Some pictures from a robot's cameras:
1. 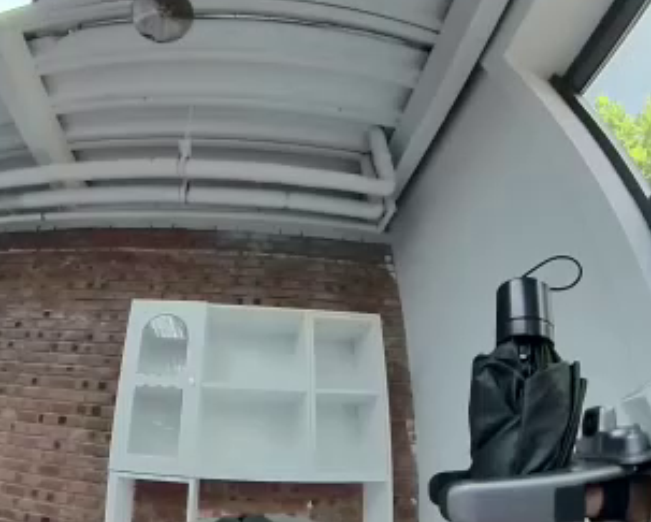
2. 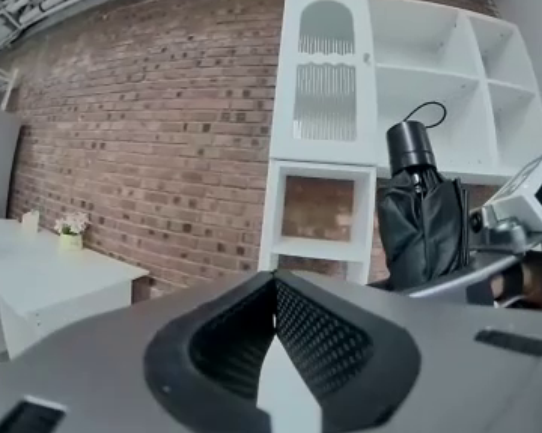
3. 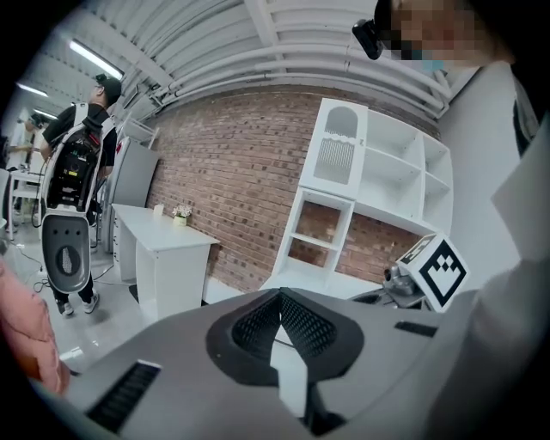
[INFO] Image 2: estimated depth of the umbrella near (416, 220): 0.17 meters
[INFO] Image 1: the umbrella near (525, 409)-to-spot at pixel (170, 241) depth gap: 1.47 meters
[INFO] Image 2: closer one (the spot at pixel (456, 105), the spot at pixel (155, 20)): the spot at pixel (456, 105)
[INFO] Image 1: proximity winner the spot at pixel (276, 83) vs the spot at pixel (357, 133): the spot at pixel (276, 83)
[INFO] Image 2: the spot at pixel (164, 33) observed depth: 0.96 meters
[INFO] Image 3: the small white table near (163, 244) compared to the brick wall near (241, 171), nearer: the small white table
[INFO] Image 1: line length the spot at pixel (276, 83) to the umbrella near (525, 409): 1.70 meters
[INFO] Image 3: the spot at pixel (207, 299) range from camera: 1.09 meters
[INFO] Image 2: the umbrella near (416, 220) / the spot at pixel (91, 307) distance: 1.00 meters
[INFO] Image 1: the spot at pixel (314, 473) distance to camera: 0.94 meters
